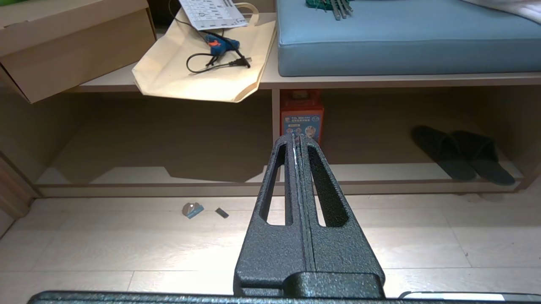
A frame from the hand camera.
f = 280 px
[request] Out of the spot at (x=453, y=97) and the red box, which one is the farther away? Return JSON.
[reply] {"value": "spot at (x=453, y=97)"}
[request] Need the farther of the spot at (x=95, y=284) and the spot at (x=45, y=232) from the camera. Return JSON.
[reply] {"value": "spot at (x=45, y=232)"}
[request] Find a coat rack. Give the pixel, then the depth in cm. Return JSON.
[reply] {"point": null, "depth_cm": null}
